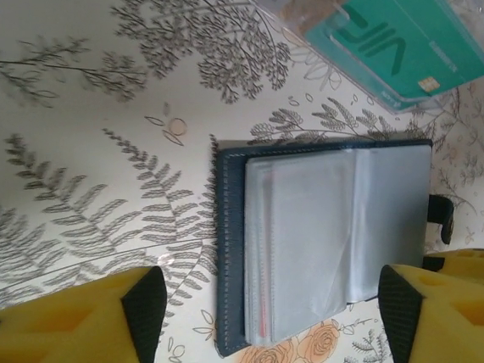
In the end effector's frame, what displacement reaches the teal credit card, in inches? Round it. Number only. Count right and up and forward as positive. [+2, +2, +4]
